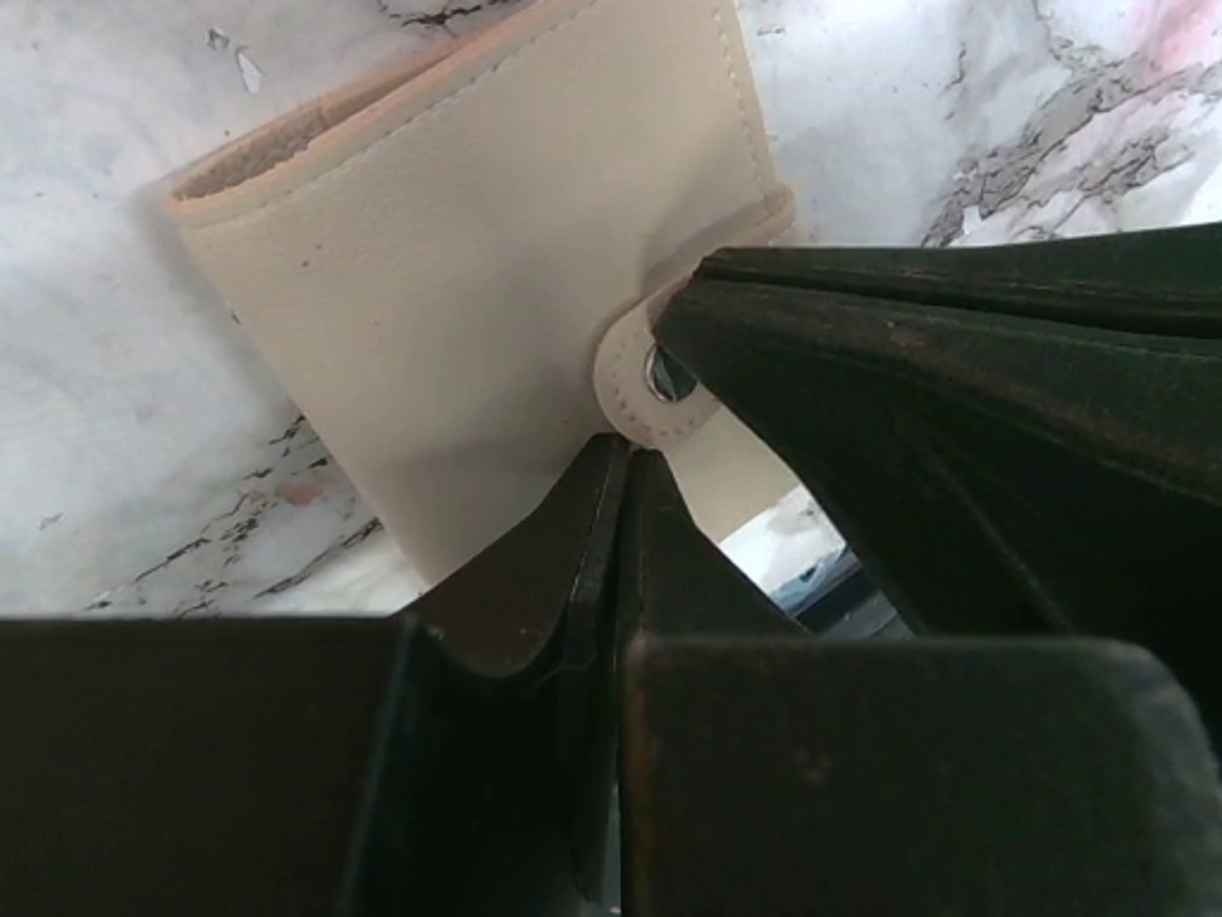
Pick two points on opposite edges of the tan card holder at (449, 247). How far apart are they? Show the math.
True size: about 7.5 cm
Edge pixels: (310, 421), (783, 188)
Size in pixels = sqrt((783 - 310)^2 + (421 - 188)^2) = 527 px
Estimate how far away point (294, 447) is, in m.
0.133
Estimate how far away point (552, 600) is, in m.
0.084
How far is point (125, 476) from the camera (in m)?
0.121
